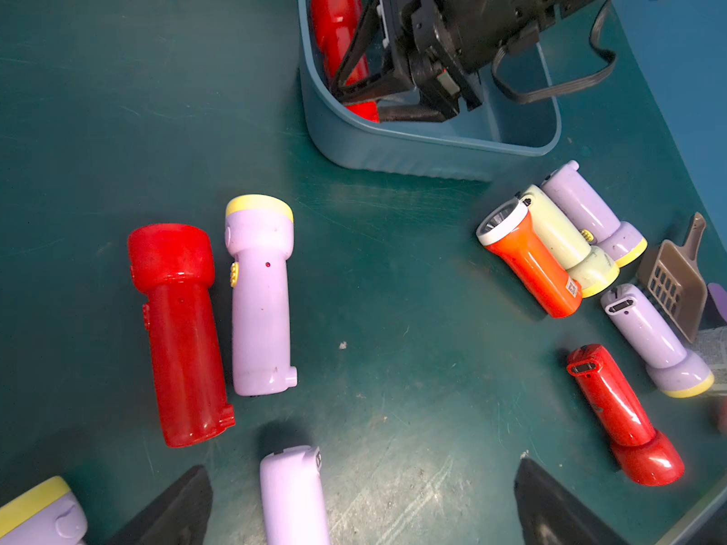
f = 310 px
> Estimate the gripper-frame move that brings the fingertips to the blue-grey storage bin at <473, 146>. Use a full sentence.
Using the gripper's own axes, the move from the fingertips to the blue-grey storage bin at <473, 146> is 8.7 cm right, 7.0 cm up and 19.6 cm forward.
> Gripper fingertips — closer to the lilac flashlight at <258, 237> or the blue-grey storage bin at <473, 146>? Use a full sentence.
For the lilac flashlight at <258, 237> versus the blue-grey storage bin at <473, 146>, the item nearer the tool tip is the lilac flashlight.
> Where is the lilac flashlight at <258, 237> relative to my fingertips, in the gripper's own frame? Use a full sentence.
Using the gripper's own axes, the move from the fingertips to the lilac flashlight at <258, 237> is 6.4 cm left, 2.7 cm up and 11.9 cm forward.
